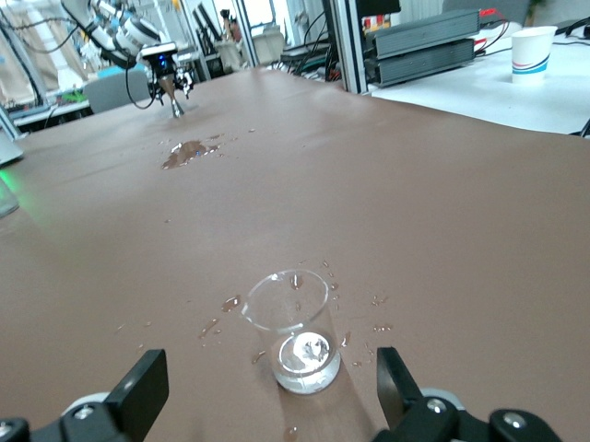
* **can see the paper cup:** Yes.
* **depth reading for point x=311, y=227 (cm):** 38
